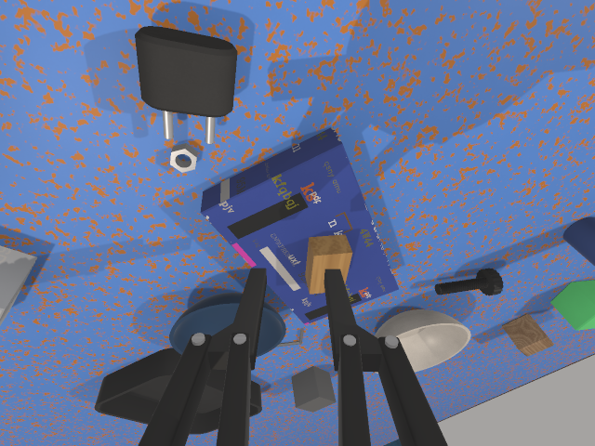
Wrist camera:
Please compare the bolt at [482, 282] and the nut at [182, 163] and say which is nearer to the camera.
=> nut
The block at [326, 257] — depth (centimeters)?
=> 18.5
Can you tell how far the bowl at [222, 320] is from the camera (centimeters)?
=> 27.1
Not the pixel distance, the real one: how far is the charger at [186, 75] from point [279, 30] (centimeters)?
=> 4.8
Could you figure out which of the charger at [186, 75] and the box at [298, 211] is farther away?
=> box
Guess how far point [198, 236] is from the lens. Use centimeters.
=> 20.8
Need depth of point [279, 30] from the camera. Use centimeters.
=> 13.6
